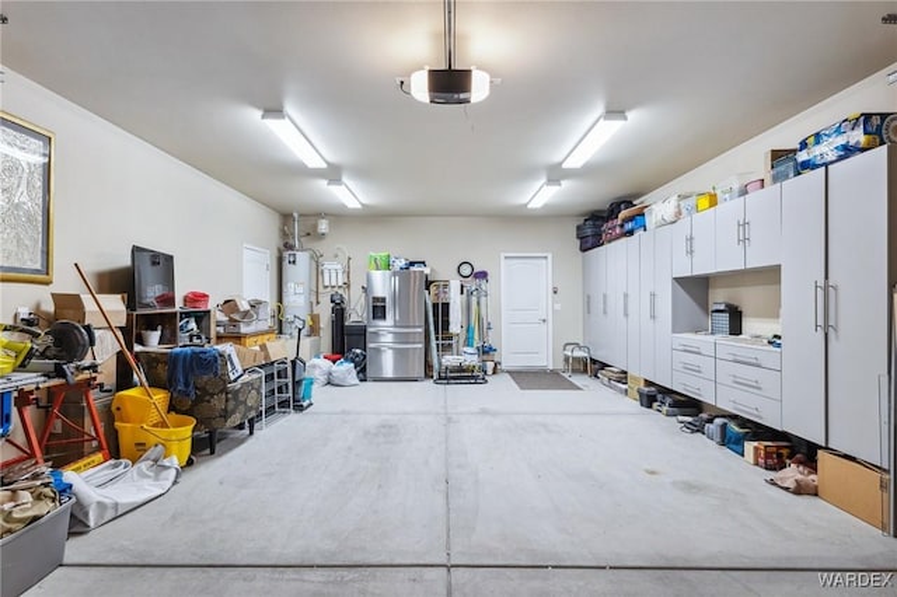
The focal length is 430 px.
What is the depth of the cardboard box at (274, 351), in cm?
460.9
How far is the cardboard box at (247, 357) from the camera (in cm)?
423.2
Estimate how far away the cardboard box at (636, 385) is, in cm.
550.8
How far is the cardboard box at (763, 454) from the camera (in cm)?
322.7
